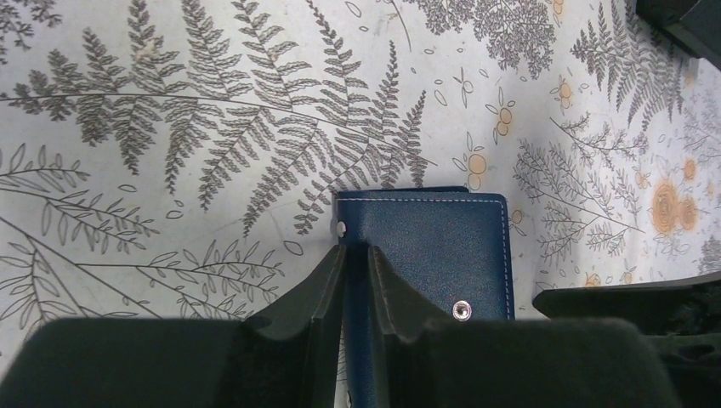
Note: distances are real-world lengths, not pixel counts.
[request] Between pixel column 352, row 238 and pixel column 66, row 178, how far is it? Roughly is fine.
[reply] 99mm
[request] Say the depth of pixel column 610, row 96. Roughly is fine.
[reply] 260mm
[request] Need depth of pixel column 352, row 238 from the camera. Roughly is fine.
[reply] 151mm
